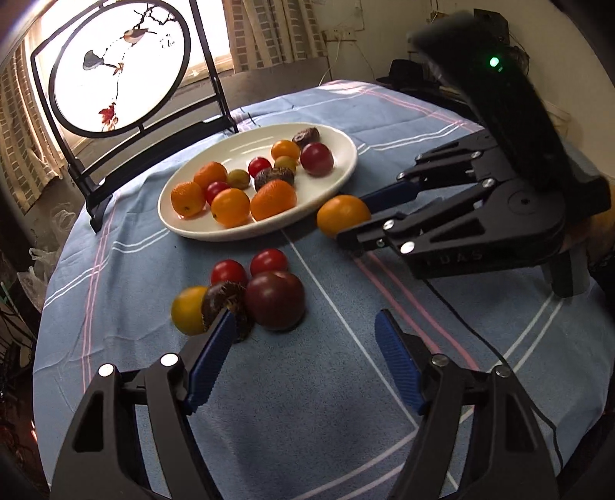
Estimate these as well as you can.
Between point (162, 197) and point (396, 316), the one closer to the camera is point (396, 316).
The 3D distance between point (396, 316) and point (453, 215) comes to 8.3 cm.
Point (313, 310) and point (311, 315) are 0.5 cm apart.
